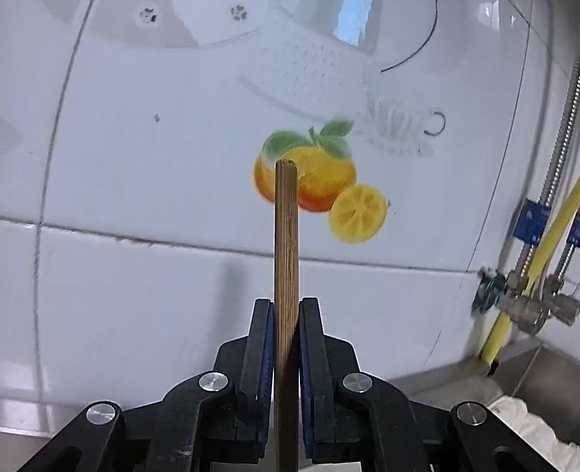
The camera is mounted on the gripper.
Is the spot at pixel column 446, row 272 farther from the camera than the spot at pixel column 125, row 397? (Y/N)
Y
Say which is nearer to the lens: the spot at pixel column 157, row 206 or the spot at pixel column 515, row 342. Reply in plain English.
The closer one is the spot at pixel column 157, row 206.
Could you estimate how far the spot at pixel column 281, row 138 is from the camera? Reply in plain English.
Approximately 18.5 centimeters.
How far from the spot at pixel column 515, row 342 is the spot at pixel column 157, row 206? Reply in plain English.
About 52.6 centimeters.
